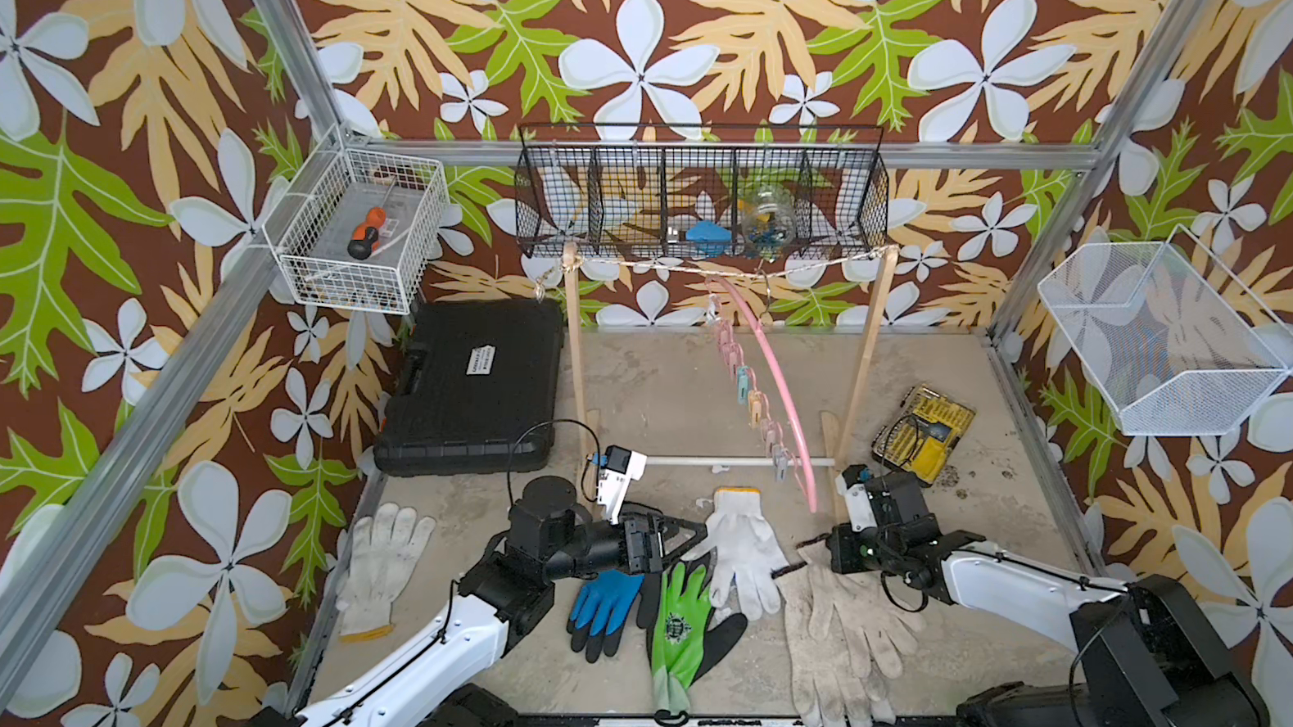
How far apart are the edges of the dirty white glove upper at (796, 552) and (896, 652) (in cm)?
18.9
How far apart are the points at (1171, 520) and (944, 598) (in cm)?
43.0
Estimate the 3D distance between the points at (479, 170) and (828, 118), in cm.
56.5
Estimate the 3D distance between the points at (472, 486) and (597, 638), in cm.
35.2
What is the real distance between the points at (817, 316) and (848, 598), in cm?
59.6
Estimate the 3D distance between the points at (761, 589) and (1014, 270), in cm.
79.0
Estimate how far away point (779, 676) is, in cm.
82.1
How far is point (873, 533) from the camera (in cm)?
80.7
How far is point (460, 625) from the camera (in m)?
0.56
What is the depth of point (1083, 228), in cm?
102.5
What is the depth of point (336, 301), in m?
0.82
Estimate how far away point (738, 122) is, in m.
0.93
